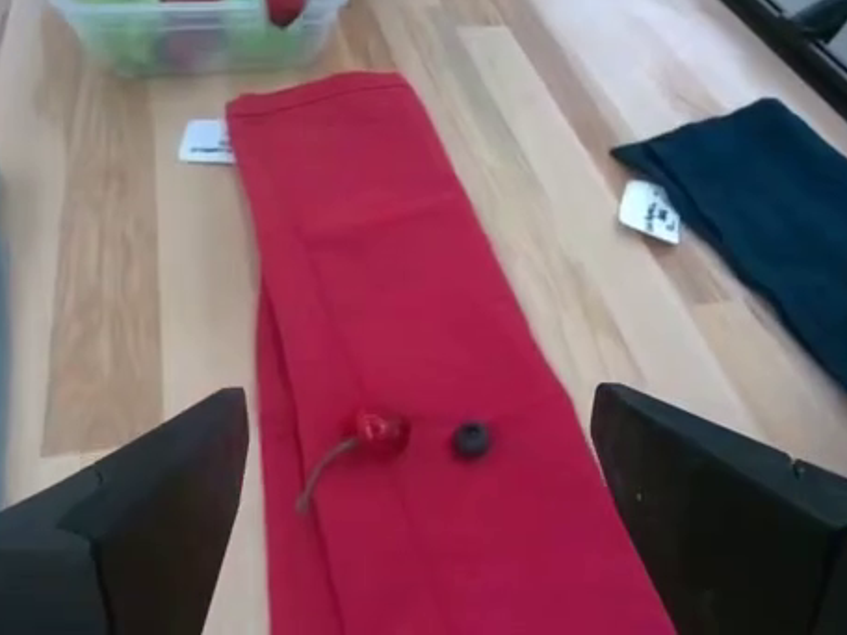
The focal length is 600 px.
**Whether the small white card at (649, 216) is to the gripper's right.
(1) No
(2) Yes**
(2)

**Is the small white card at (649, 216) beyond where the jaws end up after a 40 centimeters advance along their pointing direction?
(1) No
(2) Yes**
(1)

